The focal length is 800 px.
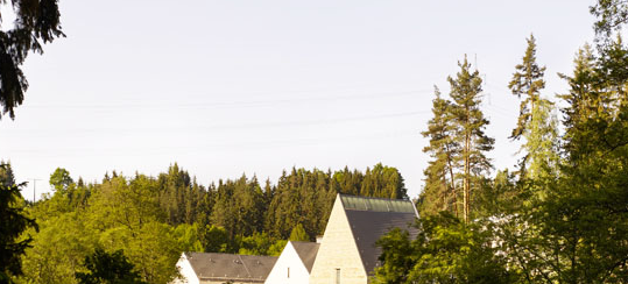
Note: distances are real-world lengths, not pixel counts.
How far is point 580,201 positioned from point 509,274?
6.21 metres

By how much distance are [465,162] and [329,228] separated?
17.8 m

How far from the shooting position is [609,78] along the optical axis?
1596 cm

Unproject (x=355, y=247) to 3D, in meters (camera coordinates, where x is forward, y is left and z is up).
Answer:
(59.32, -3.21, -7.75)

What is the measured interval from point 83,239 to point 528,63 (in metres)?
30.5

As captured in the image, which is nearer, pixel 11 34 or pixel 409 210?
pixel 11 34

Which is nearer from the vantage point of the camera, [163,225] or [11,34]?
[11,34]

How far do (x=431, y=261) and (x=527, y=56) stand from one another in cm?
2589

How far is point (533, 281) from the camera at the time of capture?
2071cm

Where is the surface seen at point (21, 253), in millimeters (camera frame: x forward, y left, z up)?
(13722, 4423, -1750)

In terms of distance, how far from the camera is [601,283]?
15.7 metres

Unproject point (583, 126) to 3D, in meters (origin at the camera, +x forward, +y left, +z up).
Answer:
(16.87, -5.90, 0.36)

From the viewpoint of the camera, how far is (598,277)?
15629mm

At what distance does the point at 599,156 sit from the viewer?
1705 centimetres

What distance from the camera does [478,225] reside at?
22778 mm

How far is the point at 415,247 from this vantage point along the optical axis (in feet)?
81.5

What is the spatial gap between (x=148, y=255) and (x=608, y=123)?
45023mm

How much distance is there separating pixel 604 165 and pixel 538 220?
2.07 m

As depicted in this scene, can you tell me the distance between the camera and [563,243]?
64.4 ft

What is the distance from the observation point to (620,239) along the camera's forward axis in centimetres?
1561
